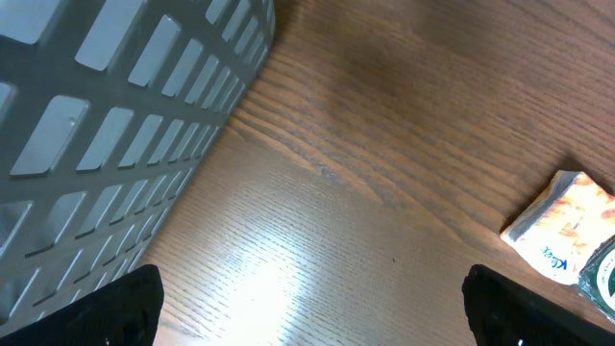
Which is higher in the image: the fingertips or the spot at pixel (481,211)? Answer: The spot at pixel (481,211).
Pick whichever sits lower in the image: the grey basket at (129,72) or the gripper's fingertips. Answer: The gripper's fingertips.
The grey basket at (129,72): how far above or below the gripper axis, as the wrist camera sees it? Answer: Up: 2.2 inches.
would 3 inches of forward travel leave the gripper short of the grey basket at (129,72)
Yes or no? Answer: No.
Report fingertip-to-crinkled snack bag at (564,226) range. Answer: 9.3 inches.
